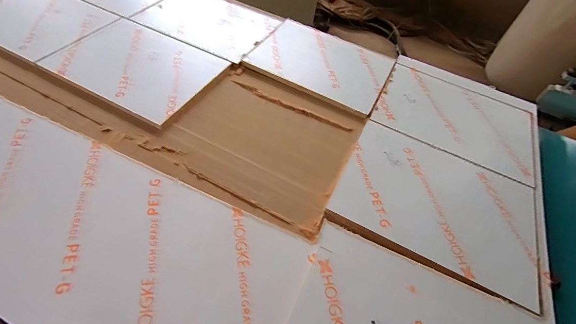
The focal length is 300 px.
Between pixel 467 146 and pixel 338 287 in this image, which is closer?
pixel 338 287

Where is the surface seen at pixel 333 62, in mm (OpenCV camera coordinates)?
(155, -345, 1033)

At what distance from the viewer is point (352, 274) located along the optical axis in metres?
0.587

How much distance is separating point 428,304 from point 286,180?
1.293 feet

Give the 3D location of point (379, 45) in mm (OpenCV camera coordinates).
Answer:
(772, -987, 2528)

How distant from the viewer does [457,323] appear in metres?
0.550

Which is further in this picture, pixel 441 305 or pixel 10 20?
pixel 10 20

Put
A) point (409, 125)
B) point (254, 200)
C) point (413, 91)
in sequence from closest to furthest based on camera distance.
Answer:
point (254, 200)
point (409, 125)
point (413, 91)

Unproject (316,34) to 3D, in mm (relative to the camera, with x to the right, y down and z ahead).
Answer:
(107, -482, 1122)

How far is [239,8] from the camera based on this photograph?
1.191 meters

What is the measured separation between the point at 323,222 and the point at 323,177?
12.8 cm

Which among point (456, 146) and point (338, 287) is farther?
point (456, 146)

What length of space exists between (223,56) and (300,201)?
58.8 centimetres

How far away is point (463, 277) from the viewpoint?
2.038 ft

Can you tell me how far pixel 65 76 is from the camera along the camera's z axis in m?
0.867

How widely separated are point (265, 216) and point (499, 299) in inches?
19.64

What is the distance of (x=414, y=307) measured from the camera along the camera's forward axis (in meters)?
0.564

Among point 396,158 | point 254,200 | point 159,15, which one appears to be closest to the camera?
point 254,200

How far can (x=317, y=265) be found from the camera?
58.9 centimetres

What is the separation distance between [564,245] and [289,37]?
1066 millimetres

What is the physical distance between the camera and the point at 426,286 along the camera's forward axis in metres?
0.596

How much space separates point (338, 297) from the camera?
0.556 m

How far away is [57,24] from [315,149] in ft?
3.396
